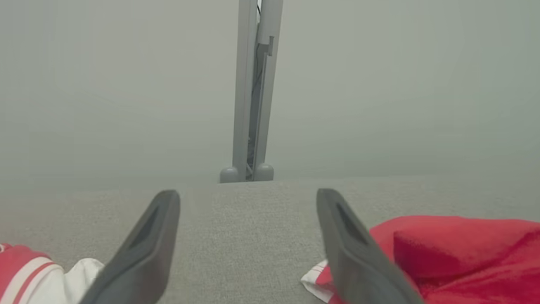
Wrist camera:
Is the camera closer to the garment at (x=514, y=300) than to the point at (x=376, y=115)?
Yes
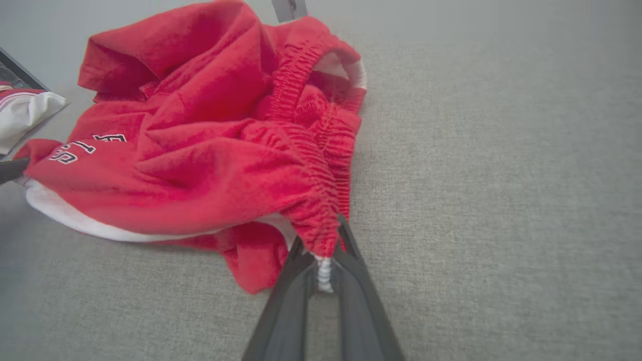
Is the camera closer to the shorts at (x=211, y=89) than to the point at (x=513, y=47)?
Yes
